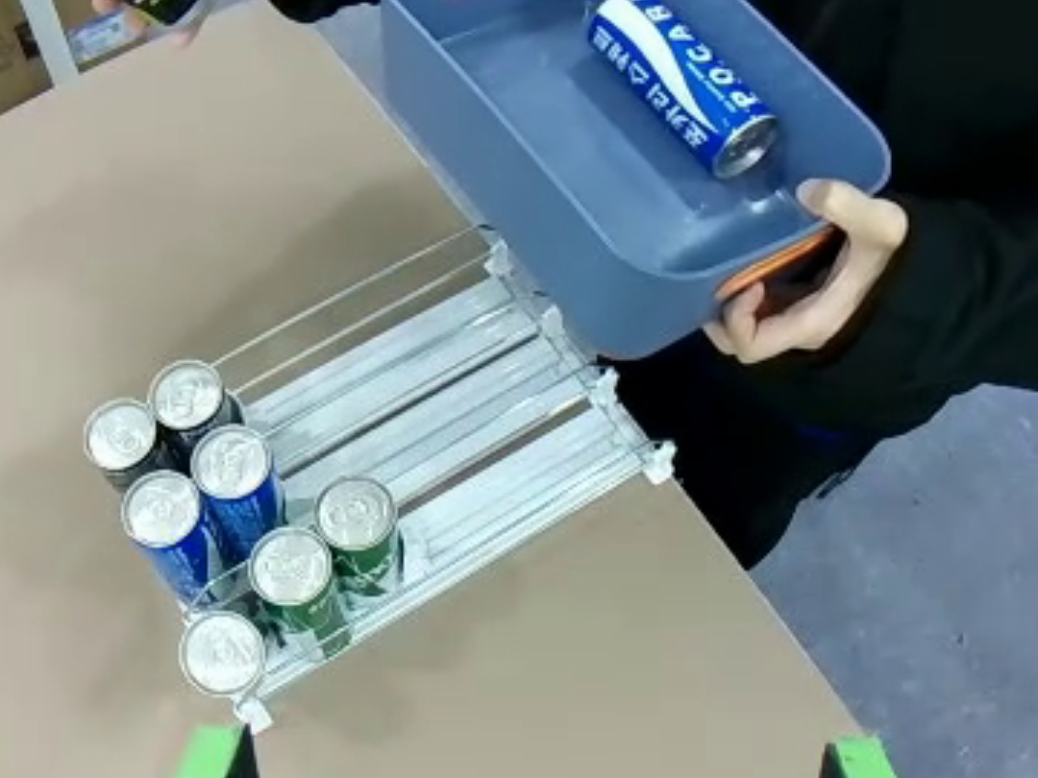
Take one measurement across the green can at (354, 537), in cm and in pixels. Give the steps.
True size ≈ 4.7 cm
Opposite edges: (324, 537), (399, 537)
Size in the image = 399 - 324 = 75 px
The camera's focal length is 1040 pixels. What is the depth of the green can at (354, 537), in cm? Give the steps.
Depth = focal length × true size / size in the image = 1040 × 4.7 / 75 = 65.2 cm
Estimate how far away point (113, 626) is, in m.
0.739
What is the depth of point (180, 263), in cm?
86.9
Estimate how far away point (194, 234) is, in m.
0.880
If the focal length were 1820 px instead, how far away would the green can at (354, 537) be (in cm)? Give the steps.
Depth = focal length × true size / size in the image = 1820 × 4.7 / 75 = 114.1 cm
